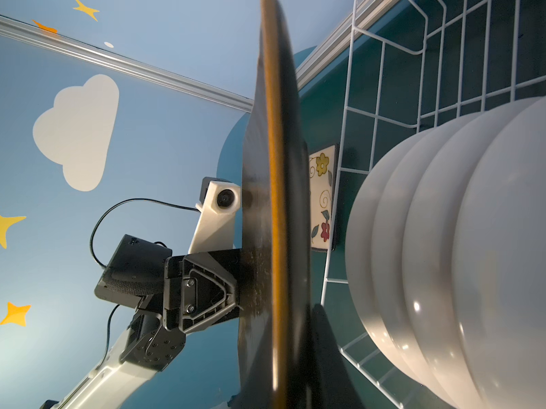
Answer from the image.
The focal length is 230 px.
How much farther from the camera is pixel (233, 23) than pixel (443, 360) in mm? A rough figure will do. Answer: About 359 mm.
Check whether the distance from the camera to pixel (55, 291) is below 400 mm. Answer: No.
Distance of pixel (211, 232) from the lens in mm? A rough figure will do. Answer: About 267 mm.
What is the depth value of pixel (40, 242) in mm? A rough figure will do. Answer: About 652 mm.
